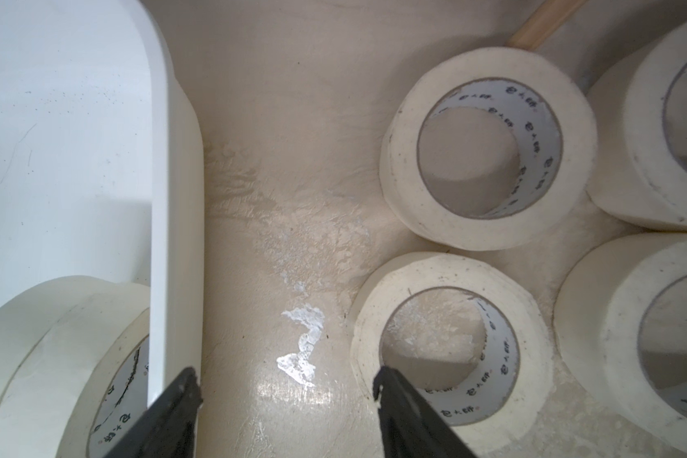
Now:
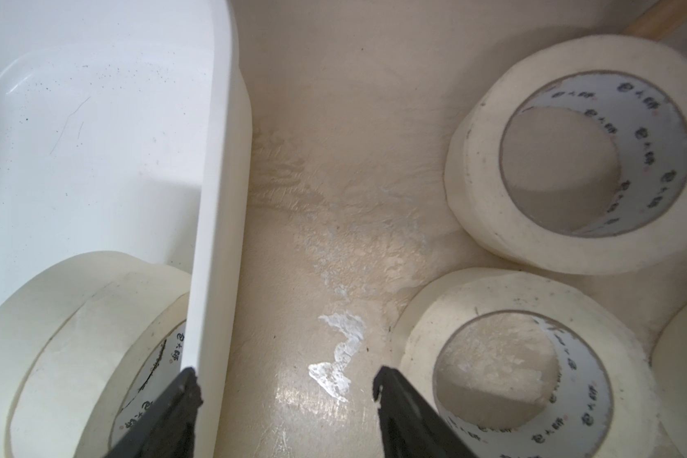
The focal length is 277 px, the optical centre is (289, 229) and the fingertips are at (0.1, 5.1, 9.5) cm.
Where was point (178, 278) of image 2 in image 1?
[141, 293]
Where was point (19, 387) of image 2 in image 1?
out of view
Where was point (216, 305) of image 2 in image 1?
[179, 316]
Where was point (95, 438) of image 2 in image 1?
[72, 451]
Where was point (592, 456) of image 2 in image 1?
[507, 398]
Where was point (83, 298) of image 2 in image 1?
[49, 323]
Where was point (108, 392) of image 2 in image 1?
[81, 406]
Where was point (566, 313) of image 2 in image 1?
[479, 284]
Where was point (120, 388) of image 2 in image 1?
[93, 401]
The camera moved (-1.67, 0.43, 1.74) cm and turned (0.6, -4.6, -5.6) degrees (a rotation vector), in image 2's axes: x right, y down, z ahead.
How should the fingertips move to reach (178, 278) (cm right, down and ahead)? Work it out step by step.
Same point in image 1: (141, 293)
Lens distortion: small
Without the rotation = (141, 293) rotated by (-0.6, 4.6, 5.6) degrees = (163, 280)
Disparity in x = 163 - 178 = -15 px
Pixels from centre = 163 - 289 = -126 px
Depth = (focal length × move right - pixels from centre × move ahead) / disparity = (277 × (-1.67) - (-126) × 1.74) / (-15) = (-462.59 - (-219.24)) / (-15) = -243.35 / (-15) = 16.2 cm
Right of the camera ≈ -6.6 cm
Down from the camera ≈ 2.7 cm
Offset = (right, down, depth) - fingertips = (-6.6, 2.7, 16.2) - (0.1, 5.1, 9.5) = (-6.7, -2.4, 6.7) cm
Between the fingers? no
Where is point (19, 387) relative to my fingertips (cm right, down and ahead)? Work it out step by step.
Same point in image 1: out of view, so can't triangulate
Depth ≈ 11.9 cm
Right of the camera ≈ -11.7 cm
Down from the camera ≈ 6.3 cm
Offset = (right, down, depth) - fingertips = (-11.7, 6.3, 11.9) - (0.1, 5.1, 9.5) = (-11.8, 1.2, 2.4) cm
Between the fingers? no
